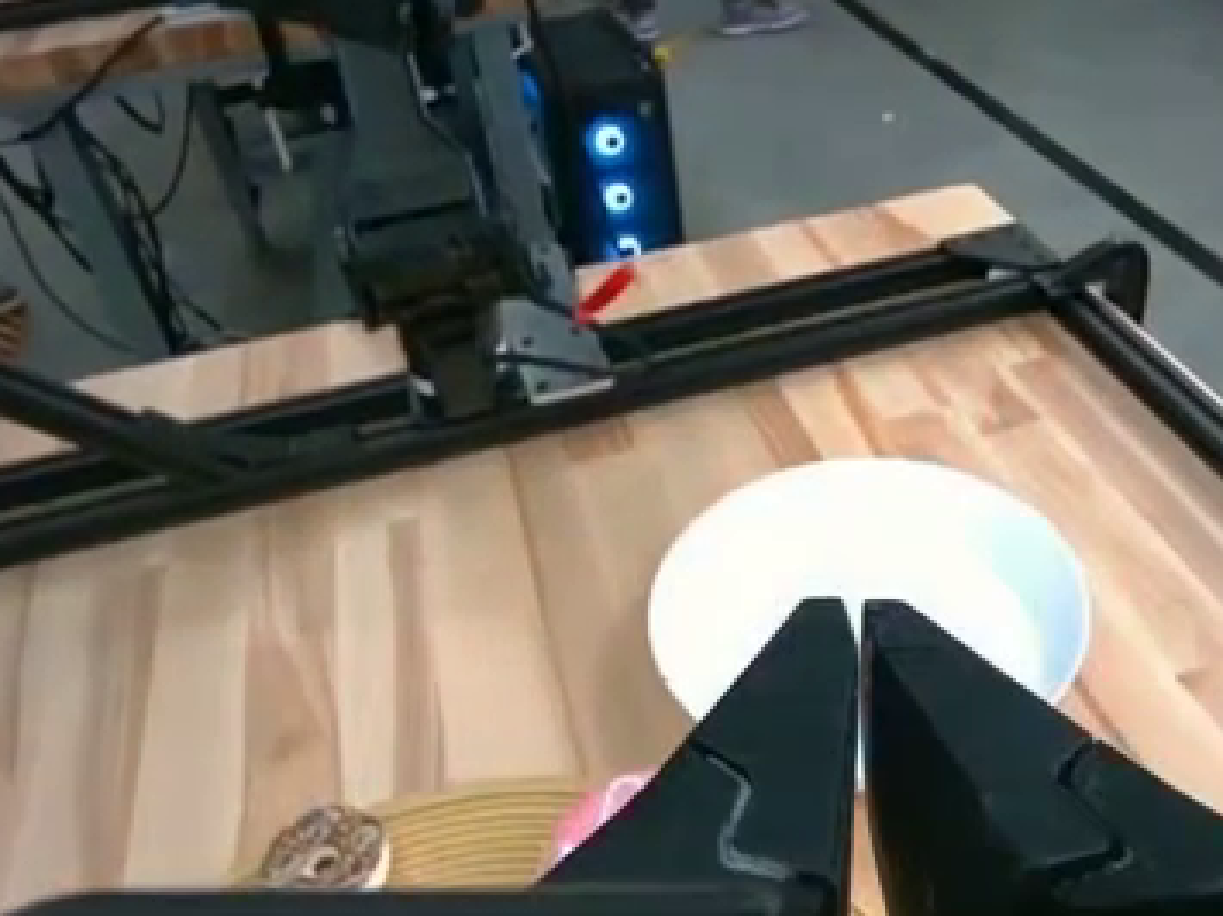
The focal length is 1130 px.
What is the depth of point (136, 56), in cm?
134.9
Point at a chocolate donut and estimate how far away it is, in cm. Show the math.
Location: (332, 848)
Edges: (270, 847), (387, 847)
Apparent span = 387 − 270 = 117 px
Actual span ≈ 4.6 cm
Depth = focal length × actual span ÷ apparent span = 1130 × 4.6 ÷ 117 = 44.4 cm
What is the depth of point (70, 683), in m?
0.528
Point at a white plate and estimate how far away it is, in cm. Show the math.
Location: (859, 528)
Edges: (654, 595), (1081, 574)
Apparent span = √((1081 − 654)² + (595 − 574)²) = 428 px
Actual span ≈ 19.5 cm
Depth = focal length × actual span ÷ apparent span = 1130 × 19.5 ÷ 428 = 51.5 cm
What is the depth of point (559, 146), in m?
2.149
